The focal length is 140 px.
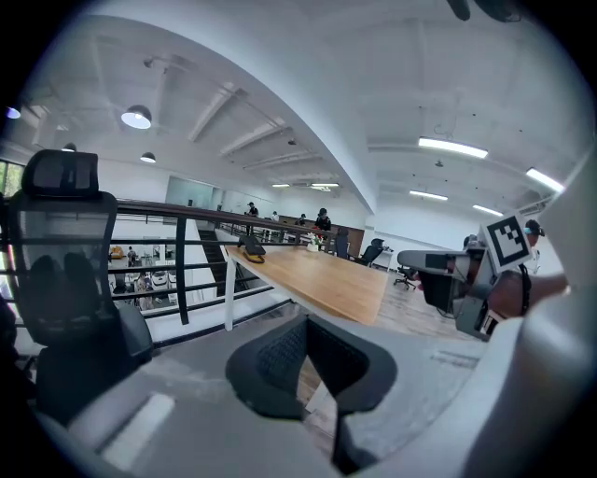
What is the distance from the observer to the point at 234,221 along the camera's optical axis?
1.061 m

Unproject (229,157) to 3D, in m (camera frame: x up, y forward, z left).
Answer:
(3.781, 5.362, 3.278)

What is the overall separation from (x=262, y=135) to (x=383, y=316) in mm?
5305

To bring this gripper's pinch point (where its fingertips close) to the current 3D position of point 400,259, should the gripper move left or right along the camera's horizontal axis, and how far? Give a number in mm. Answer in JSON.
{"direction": "right", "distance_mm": 144}

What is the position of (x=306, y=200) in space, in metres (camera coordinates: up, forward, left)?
(2.045, 6.795, -0.203)

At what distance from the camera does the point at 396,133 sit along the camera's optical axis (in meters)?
2.327

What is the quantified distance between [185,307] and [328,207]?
6.178 m

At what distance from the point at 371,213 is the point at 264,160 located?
4.883m

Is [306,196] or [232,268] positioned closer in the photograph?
[232,268]

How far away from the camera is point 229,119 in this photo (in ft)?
10.084

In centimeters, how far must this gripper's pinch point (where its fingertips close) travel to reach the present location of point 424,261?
17.1

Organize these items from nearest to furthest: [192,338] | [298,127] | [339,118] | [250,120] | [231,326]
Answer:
[192,338] → [231,326] → [298,127] → [339,118] → [250,120]

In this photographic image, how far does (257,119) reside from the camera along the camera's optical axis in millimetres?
2998

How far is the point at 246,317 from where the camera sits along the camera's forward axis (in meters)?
1.234

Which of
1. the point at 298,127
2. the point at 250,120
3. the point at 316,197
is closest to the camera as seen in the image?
the point at 298,127

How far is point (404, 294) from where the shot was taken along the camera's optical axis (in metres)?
3.029

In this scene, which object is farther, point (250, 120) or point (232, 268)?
point (250, 120)

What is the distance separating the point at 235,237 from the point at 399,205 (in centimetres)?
647.4

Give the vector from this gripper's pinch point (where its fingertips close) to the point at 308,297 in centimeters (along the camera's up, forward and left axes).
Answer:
(-15.9, 40.8, -1.5)

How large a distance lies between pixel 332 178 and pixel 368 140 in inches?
101.71

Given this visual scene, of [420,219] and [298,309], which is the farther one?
[420,219]

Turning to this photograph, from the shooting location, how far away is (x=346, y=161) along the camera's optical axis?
2.351m

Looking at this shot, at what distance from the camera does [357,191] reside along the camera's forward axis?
129.27 inches

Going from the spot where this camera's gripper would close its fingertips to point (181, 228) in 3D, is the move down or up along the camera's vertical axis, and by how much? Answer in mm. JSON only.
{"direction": "up", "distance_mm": 142}

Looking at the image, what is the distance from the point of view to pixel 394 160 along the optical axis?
323.8cm

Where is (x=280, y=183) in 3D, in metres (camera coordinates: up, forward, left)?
(2.925, 6.738, 1.103)

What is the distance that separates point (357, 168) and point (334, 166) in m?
0.955
